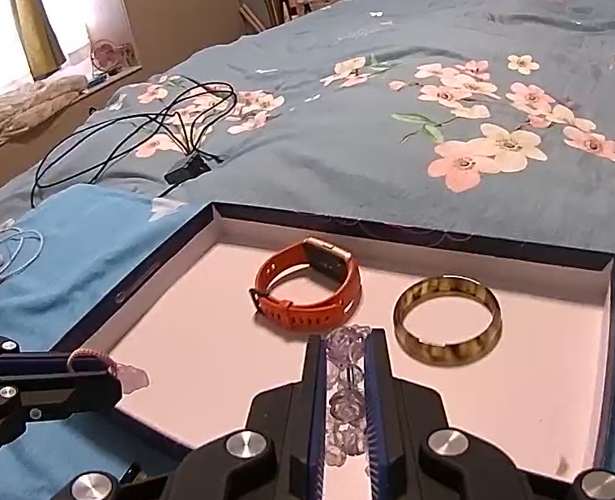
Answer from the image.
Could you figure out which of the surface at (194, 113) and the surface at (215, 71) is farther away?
the surface at (215, 71)

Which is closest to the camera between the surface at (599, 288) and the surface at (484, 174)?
the surface at (599, 288)

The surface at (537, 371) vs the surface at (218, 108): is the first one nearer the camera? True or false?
true

